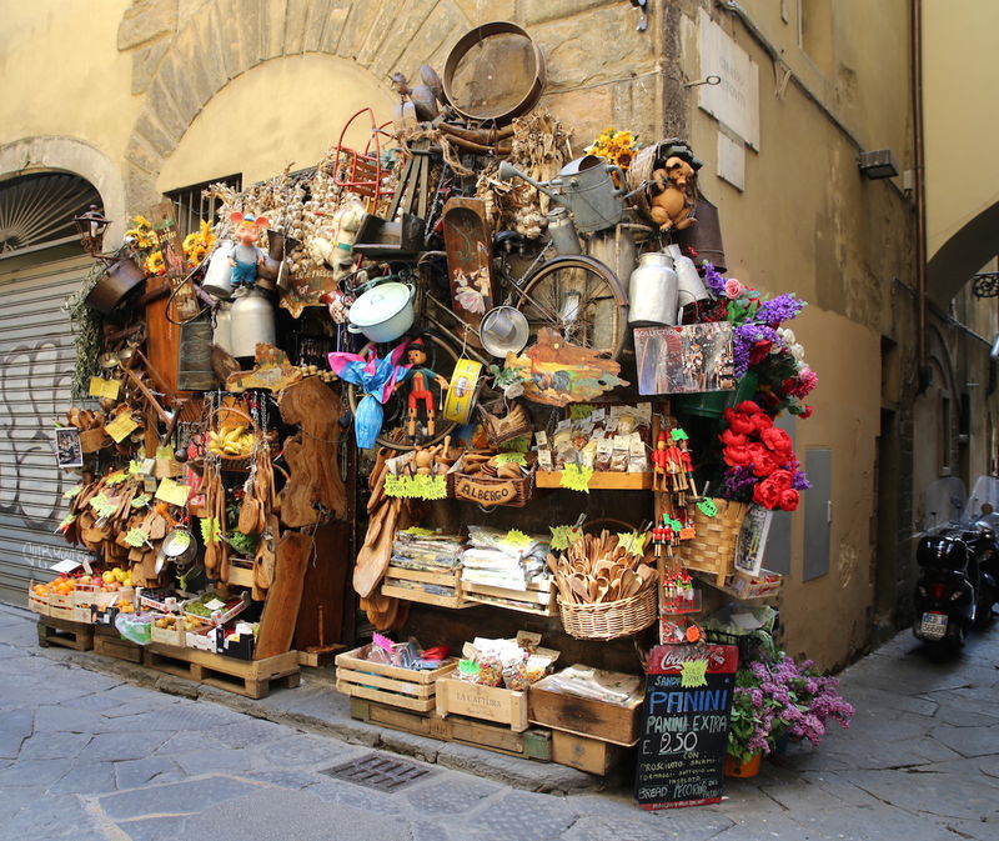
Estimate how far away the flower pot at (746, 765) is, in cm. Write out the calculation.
Edge pixels: (725, 768), (761, 765)
Physical span ~ 19.4 cm
Apparent span = sqrt((761 - 725)**2 + (768 - 765)**2) = 36 px
Focal length ~ 850 px
Distance = focal length * physical span / apparent span = 850 * 19.4 / 36 = 458.1 cm
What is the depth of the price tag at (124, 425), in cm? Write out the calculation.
Edge pixels: (106, 434), (132, 414)
Physical span ~ 26.5 cm
Apparent span = sqrt((132 - 106)**2 + (434 - 414)**2) = 33 px
Distance = focal length * physical span / apparent span = 850 * 26.5 / 33 = 682.6 cm
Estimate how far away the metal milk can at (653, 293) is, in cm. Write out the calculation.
Edge pixels: (653, 252), (653, 326)
Physical span ~ 36.7 cm
Apparent span = 326 - 252 = 74 px
Distance = focal length * physical span / apparent span = 850 * 36.7 / 74 = 421.6 cm
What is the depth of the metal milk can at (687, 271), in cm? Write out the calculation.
Edge pixels: (677, 244), (695, 303)
Physical span ~ 31.9 cm
Apparent span = sqrt((695 - 677)**2 + (303 - 244)**2) = 62 px
Distance = focal length * physical span / apparent span = 850 * 31.9 / 62 = 437.3 cm
